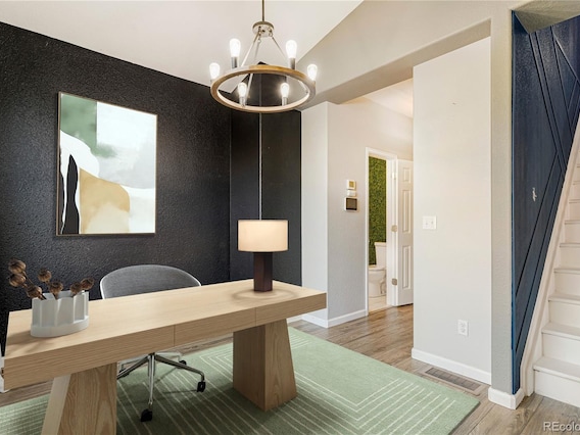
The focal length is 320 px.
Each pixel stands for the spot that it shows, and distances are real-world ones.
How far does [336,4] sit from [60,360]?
10.9 ft

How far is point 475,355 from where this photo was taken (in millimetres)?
2395

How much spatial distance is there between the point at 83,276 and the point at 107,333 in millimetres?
1796

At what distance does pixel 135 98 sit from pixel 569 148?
433 cm

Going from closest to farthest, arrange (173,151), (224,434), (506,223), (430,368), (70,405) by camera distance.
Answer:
(70,405) → (224,434) → (506,223) → (430,368) → (173,151)

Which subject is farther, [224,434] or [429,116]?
[429,116]

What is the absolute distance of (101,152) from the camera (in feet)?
9.00

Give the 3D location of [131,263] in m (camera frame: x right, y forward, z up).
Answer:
(-1.48, 2.96, -0.43)

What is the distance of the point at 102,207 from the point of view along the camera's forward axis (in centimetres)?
277

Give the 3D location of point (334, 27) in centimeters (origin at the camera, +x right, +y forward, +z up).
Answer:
(43, 317, 187)

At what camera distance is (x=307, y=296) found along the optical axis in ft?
6.15

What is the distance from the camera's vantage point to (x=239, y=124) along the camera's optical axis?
11.7 feet

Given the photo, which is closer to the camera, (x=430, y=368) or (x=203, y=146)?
(x=430, y=368)

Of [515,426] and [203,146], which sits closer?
[515,426]

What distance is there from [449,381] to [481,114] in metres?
1.95

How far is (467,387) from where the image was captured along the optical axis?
7.46 feet

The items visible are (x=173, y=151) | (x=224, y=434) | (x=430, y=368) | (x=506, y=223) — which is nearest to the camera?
(x=224, y=434)

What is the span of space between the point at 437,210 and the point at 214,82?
6.35ft

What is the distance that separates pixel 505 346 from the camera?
6.74ft

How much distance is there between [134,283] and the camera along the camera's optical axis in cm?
230

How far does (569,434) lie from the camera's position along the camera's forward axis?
5.80ft

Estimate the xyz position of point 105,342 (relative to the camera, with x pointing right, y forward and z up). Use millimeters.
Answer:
(-696, 1194, -472)

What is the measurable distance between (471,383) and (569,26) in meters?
3.75
